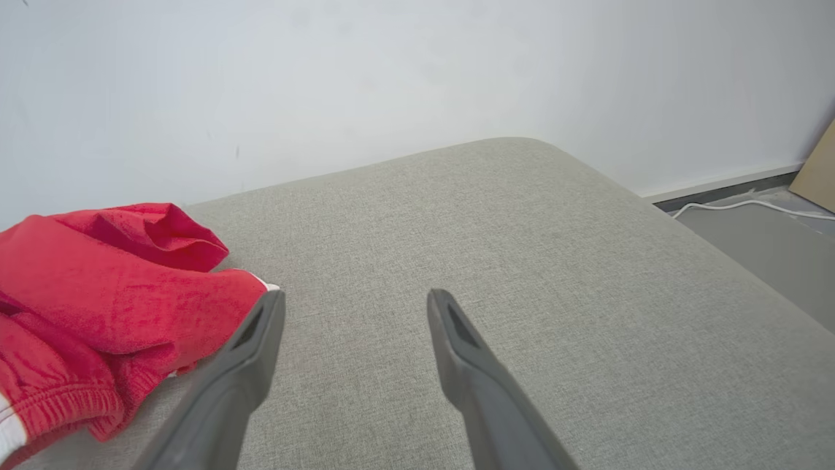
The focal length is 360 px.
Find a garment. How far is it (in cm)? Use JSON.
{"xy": [67, 309], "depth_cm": 17.8}
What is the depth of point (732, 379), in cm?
20.1
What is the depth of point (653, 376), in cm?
20.6
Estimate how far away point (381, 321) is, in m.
0.250
